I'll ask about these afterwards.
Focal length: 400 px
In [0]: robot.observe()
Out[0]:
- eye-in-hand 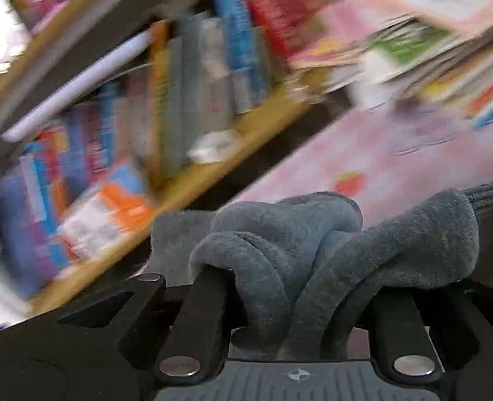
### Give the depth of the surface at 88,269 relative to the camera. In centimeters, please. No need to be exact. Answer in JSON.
{"result_cm": 60}

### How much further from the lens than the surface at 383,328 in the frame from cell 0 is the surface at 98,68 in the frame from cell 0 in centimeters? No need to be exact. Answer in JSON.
{"result_cm": 35}

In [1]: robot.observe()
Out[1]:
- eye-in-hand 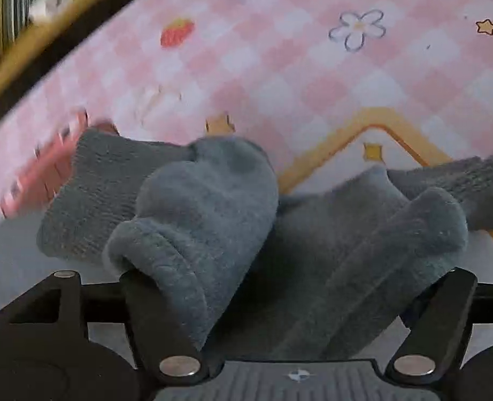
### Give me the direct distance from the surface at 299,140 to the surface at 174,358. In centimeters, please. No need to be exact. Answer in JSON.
{"result_cm": 20}

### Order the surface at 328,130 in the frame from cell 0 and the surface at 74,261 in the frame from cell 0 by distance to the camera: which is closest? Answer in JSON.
{"result": "surface at 328,130 in the frame from cell 0"}

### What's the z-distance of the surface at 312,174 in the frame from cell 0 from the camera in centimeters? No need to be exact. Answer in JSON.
{"result_cm": 45}

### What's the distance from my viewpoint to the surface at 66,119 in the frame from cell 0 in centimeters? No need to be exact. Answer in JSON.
{"result_cm": 54}

